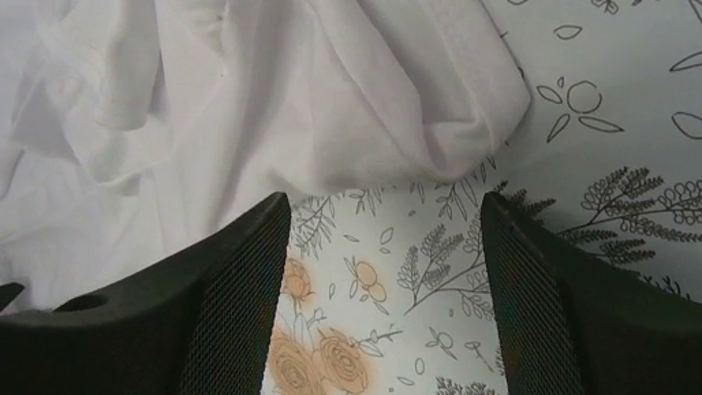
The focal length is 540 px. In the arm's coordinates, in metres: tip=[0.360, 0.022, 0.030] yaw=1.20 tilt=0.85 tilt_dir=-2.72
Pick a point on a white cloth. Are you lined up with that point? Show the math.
White cloth: pixel (232, 58)
Going straight down, the gripper lands at: (428, 182)
Offset right in the picture ≈ -0.058 m
Offset up in the picture ≈ 0.035 m
Picture right, in the arm's axes = (cos(yaw), sin(yaw)) = (cos(1.20), sin(1.20)) = (0.362, 0.932)
Picture up, in the arm's axes = (-sin(yaw), cos(yaw)) = (-0.932, 0.362)
Move = offset right × picture right + offset up × picture up = -0.058 × (0.362, 0.932) + 0.035 × (-0.932, 0.362) = (-0.054, -0.041) m
Goal = tip + move = (0.360, 0.022) + (-0.054, -0.041) = (0.306, -0.019) m
Length of the move = √((-0.054)² + (-0.041)²) = 0.068 m
Lined up (within 0.02 m)? 0.068 ≥ 0.02, so no
